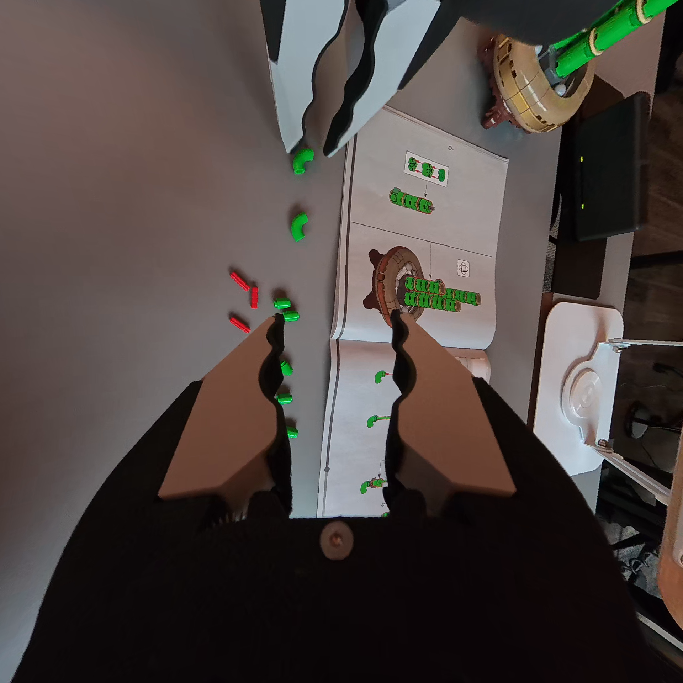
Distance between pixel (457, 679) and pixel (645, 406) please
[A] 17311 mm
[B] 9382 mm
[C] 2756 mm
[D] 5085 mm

C

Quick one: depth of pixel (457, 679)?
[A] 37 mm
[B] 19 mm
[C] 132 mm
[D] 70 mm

A

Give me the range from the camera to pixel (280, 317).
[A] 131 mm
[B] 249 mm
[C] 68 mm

A

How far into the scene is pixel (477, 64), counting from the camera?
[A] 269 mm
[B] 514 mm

A

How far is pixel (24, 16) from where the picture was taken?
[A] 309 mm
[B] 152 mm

B

